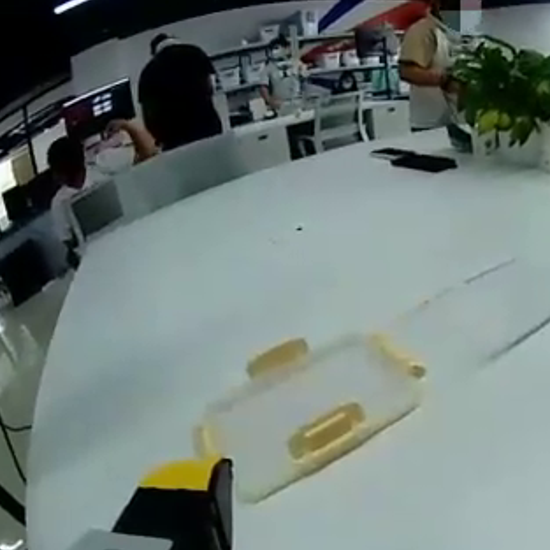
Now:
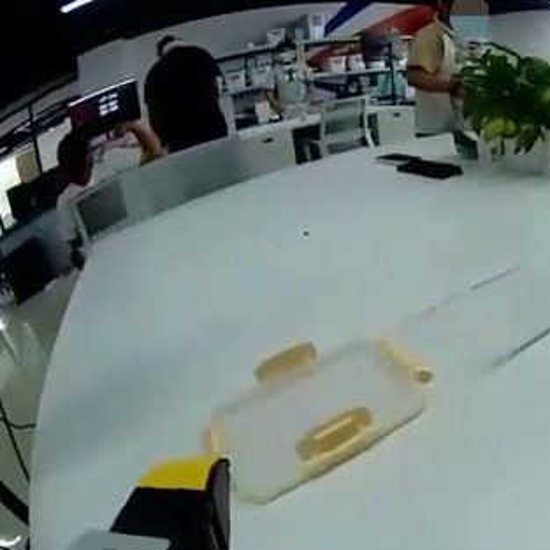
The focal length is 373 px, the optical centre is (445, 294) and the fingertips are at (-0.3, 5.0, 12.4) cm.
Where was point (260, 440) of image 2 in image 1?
[253, 437]
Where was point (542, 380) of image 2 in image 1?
[537, 374]
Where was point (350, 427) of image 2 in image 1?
[343, 424]
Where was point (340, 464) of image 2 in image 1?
[332, 461]
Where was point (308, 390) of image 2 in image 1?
[301, 385]
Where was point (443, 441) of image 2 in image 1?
[437, 437]
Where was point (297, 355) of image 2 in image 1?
[289, 351]
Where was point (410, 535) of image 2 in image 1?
[402, 531]
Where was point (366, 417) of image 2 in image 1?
[359, 413]
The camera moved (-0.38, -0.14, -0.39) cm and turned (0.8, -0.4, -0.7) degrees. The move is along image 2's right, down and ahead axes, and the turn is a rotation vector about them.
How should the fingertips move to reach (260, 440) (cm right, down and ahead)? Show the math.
Match in image 1: (253, 437)
Lens distortion: too large to triangulate
Estimated depth: about 25.4 cm
Right of the camera: about -14.8 cm
Down from the camera: about 11.7 cm
Offset = (right, down, depth) - fingertips = (-14.8, 11.7, 25.4) - (-0.3, 5.0, 12.4) = (-14.5, 6.7, 13.0) cm
Between the fingers? no
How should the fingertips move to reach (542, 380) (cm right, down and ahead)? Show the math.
Match in image 1: (537, 374)
Lens distortion: small
Without the rotation = (537, 374) rotated by (-0.8, 0.4, 0.7) degrees = (539, 381)
Shift in x = 539 - 542 = -3 px, too small to triangulate
Estimated depth: about 31.1 cm
Right of the camera: about 8.4 cm
Down from the camera: about 7.5 cm
Offset = (right, down, depth) - fingertips = (8.4, 7.5, 31.1) - (-0.3, 5.0, 12.4) = (8.7, 2.5, 18.7) cm
Between the fingers? no
